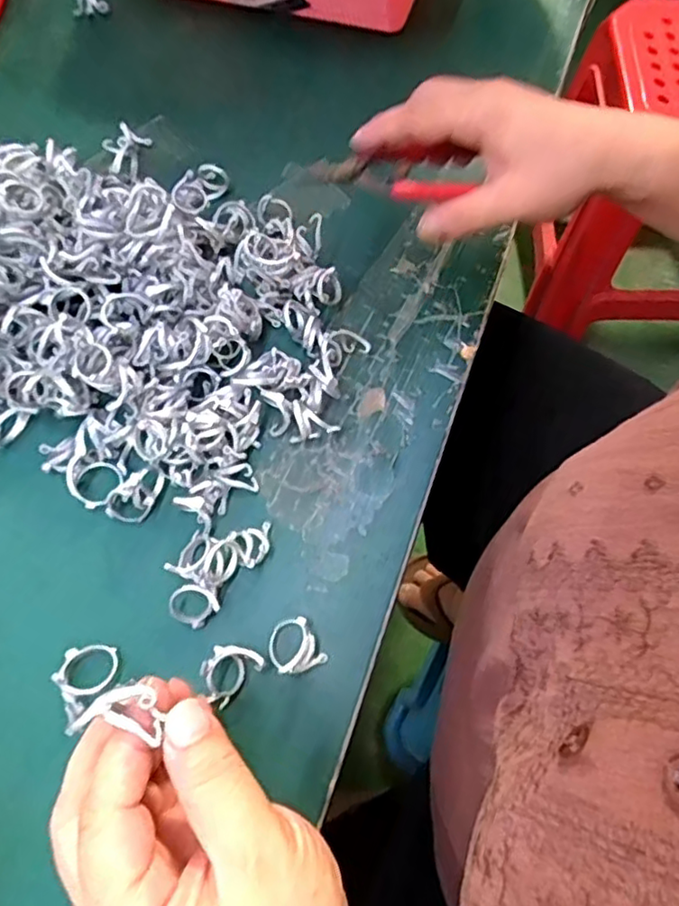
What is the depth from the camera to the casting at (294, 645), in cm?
31.2
